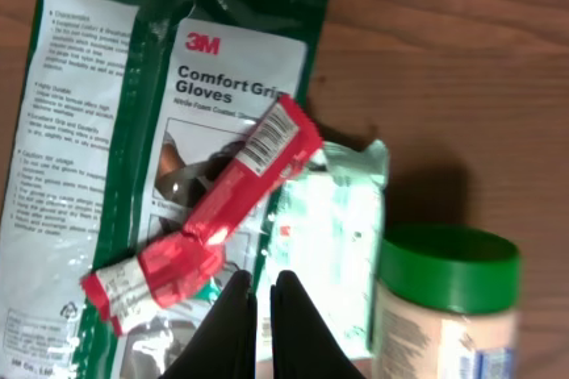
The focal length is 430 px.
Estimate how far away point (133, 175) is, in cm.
20.5
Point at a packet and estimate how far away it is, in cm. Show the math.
Position in the image: (330, 207)
Opposite edges: (267, 245), (376, 256)
Span in the image = sqrt((376 - 267)^2 + (256 - 245)^2) = 110 px
Actual span ≈ 5.7 cm
Distance from the camera = focal length * actual span / span in the image = 430 * 5.7 / 110 = 22.3 cm
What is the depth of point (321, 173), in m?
0.208
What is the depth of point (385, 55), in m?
0.235
